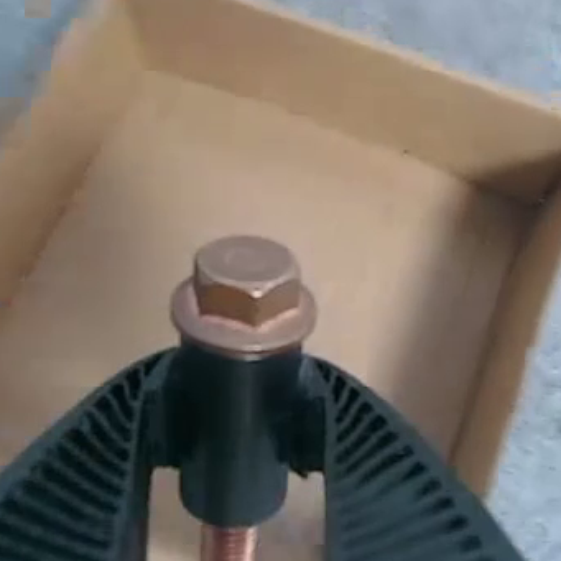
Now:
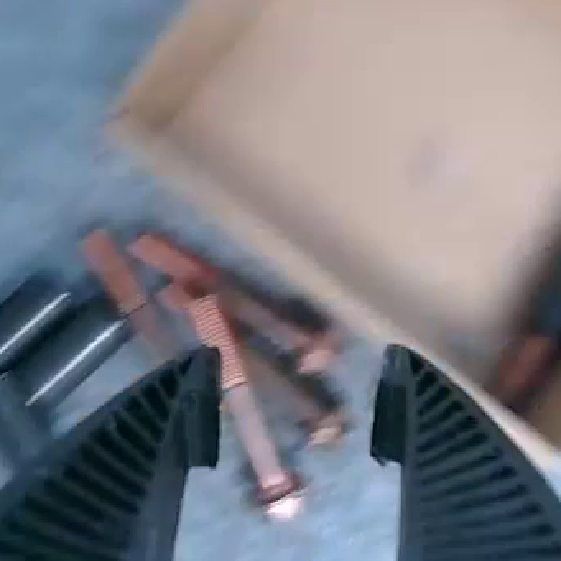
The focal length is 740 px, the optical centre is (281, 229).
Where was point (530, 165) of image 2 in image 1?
[352, 323]
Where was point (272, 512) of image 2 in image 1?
out of view
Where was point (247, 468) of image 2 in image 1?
out of view
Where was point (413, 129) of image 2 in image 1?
hidden
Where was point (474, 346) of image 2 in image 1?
hidden
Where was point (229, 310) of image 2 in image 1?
out of view
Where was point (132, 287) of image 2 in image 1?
out of view
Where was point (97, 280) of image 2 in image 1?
out of view
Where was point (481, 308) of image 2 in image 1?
hidden
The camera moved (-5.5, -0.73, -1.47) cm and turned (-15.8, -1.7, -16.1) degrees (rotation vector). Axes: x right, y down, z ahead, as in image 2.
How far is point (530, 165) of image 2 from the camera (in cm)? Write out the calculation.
In image 1: (352, 323)
Lens distortion: small
With the camera's turn undone = (352, 323) rotated by (15.8, 1.7, 16.1) degrees = (374, 140)
Disparity in x = 374 - 530 = -156 px
Pixels from centre = 374 - 281 = 93 px
Depth = (focal length * move right - pixels from centre * move ahead) / disparity = (740 * (-5.5) - 93 * (-1.47)) / (-156) = (-4070 - (-136.71)) / (-156) = -3933.29 / (-156) = 25.2 cm
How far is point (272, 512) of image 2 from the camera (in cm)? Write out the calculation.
In image 1: out of view, so can't triangulate
Estimated depth ~ 22.8 cm
